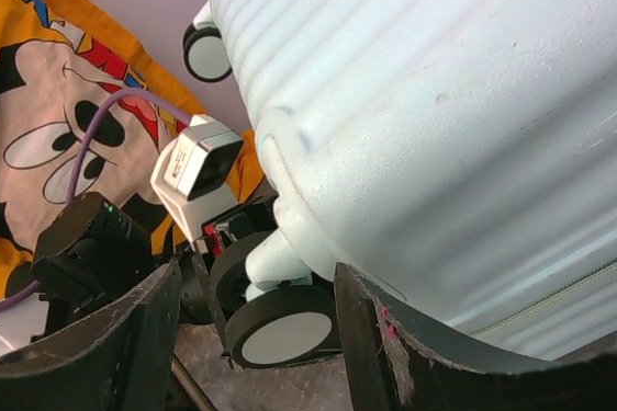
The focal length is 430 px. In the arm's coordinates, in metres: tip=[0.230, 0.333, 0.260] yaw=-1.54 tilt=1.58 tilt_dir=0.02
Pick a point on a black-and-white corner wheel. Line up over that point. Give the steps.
Black-and-white corner wheel: at (205, 59)
Going straight down, the gripper lands at: (271, 282)
Error right in the picture ≈ -0.110 m
Error up in the picture ≈ 0.334 m
Picture right, in the arm's axes = (cos(yaw), sin(yaw)) = (cos(-1.54), sin(-1.54)) = (0.031, -1.000)
Picture up, in the arm's axes = (-sin(yaw), cos(yaw)) = (1.000, 0.031)
Move = error right × picture right + error up × picture up = -0.110 × (0.031, -1.000) + 0.334 × (1.000, 0.031) = (0.331, 0.120) m
Goal = tip + move = (0.230, 0.333) + (0.331, 0.120) = (0.561, 0.453) m
Distance to move = √(0.331² + 0.120²) = 0.352 m
Lined up before the move (within 0.02 m)? 0.352 ≥ 0.02, so no
